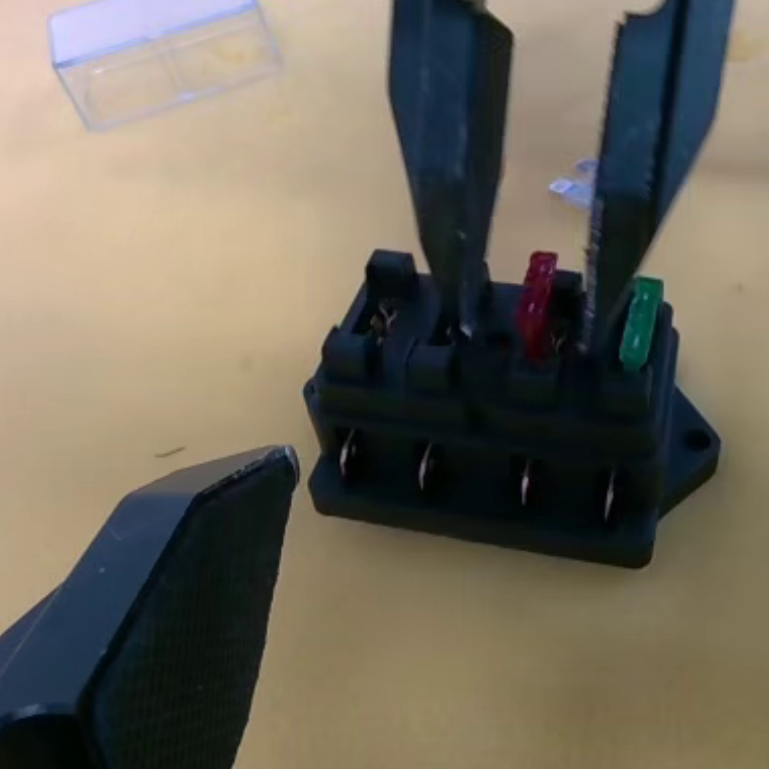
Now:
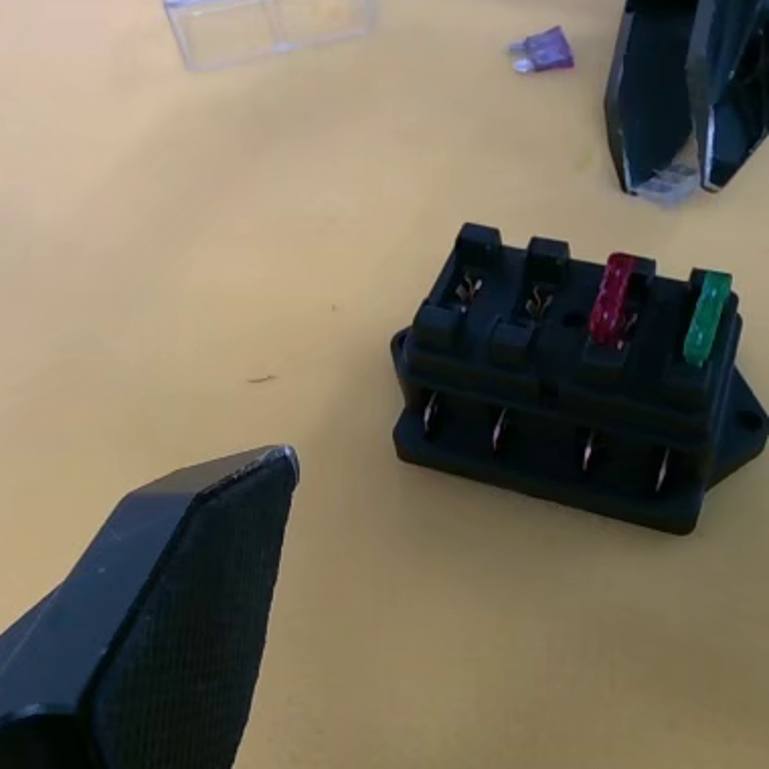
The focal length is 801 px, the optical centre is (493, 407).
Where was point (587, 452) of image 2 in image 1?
[525, 483]
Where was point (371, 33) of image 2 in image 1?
[278, 73]
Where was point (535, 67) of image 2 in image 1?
hidden
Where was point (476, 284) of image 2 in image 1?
[392, 314]
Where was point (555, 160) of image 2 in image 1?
hidden
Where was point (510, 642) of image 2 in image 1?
[455, 710]
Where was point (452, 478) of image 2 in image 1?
[382, 532]
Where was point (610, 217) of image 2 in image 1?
[535, 236]
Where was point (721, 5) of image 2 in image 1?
moved
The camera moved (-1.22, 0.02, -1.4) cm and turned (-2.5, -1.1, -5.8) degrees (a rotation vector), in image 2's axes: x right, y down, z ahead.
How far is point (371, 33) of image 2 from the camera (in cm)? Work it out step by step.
Match in image 1: (278, 73)
Lens distortion: small
Without the rotation = (278, 73) rotated by (2.5, 1.1, 5.8) degrees = (327, 13)
Parallax in x = 327 - 371 = -44 px
Pixels from centre = 327 - 493 = -166 px
Depth = (focal length × move right - pixels from centre × move ahead) / parallax = (801 × (-1.22) - (-166) × (-1.4)) / (-44) = (-977.22 - 232.4) / (-44) = -1209.62 / (-44) = 27.5 cm
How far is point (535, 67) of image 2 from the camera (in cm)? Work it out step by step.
Match in image 1: hidden, so can't triangulate
Depth by eye ≈ 25.7 cm
